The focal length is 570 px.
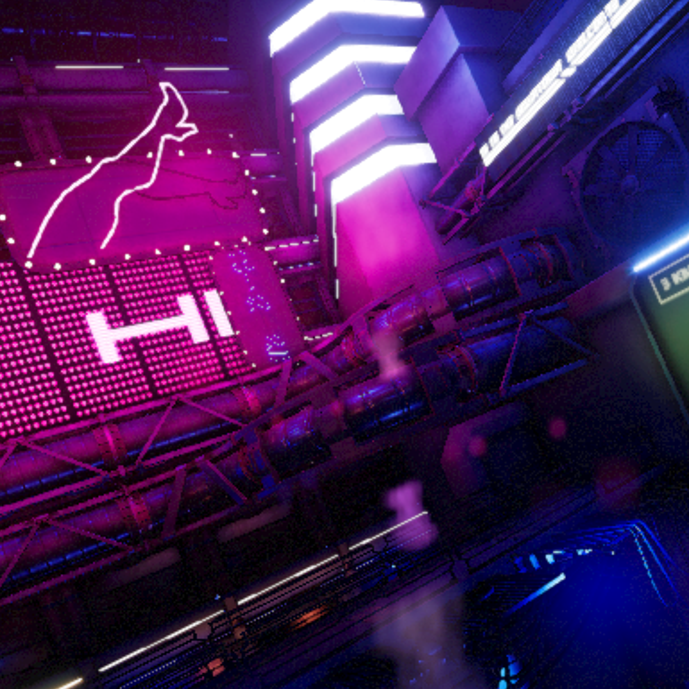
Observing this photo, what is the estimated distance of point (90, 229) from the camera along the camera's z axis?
2411 cm

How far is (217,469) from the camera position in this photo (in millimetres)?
18798

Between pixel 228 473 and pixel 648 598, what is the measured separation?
15021mm

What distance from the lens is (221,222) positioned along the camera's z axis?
86.7 ft

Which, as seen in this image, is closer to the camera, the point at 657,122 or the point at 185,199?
the point at 657,122

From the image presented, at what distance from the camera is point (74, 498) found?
2084cm

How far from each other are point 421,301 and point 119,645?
15946mm

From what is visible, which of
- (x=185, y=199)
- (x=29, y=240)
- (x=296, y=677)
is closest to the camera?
(x=296, y=677)

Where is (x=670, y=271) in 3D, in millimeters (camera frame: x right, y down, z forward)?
(8587, -1872, 14723)

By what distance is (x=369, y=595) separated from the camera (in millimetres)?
15167

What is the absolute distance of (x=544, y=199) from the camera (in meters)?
22.3

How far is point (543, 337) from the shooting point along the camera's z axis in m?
17.4

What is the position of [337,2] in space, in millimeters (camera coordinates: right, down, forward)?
(-123, -15102, 28441)

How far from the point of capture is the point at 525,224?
23385 millimetres

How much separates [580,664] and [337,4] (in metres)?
29.5

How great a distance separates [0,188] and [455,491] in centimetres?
2008

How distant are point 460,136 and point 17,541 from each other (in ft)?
70.2

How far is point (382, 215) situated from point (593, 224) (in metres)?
9.22

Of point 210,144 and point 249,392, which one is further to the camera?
point 210,144

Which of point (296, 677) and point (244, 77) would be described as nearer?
point (296, 677)

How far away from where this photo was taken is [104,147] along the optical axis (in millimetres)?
27978

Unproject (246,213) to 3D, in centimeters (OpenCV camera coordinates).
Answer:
(-423, -556, 2707)

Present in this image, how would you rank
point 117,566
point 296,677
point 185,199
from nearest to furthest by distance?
point 296,677 → point 117,566 → point 185,199
